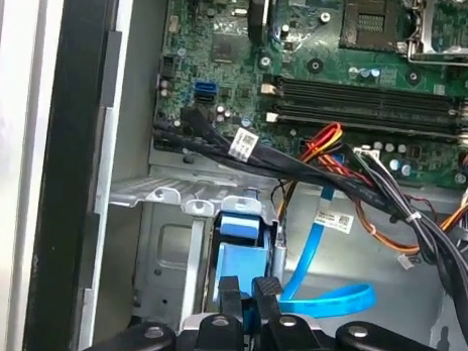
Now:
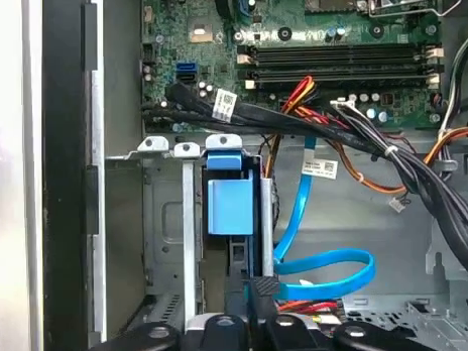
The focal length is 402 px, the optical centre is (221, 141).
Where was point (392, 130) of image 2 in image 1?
[414, 184]
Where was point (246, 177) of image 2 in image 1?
[261, 243]
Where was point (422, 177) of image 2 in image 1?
[442, 250]
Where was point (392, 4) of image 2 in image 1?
[435, 52]
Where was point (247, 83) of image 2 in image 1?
[269, 115]
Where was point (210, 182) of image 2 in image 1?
[222, 245]
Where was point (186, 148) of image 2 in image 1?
[198, 206]
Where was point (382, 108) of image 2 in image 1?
[407, 160]
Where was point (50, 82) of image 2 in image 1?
[59, 115]
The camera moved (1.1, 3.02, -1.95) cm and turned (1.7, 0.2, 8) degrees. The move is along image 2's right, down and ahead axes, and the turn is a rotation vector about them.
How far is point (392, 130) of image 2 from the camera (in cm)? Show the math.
Same point in image 1: (414, 184)
Lens distortion: small
Corrected for the turn = (414, 184) rotated by (-1.7, -0.2, -8) degrees = (418, 169)
Parallax in y = 169 − 130 = 39 px
Pixels from centre = 169 − 141 = 28 px
Depth = (focal length × move down − pixels from centre × move ahead) / parallax = (402 × 3.02 − 28 × (-1.95)) / 39 = (1214.04 − (-54.6)) / 39 = 1268.64 / 39 = 32.5 cm
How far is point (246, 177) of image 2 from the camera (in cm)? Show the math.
Same point in image 1: (261, 243)
Lens distortion: small
Corrected for the turn = (261, 243) rotated by (-1.7, -0.2, -8) degrees = (275, 249)
Parallax in y = 249 − 177 = 72 px
Pixels from centre = 249 − 141 = 108 px
Depth = (focal length × move down − pixels from centre × move ahead) / parallax = (402 × 3.02 − 108 × (-1.95)) / 72 = (1214.04 − (-210.6)) / 72 = 1424.64 / 72 = 19.8 cm
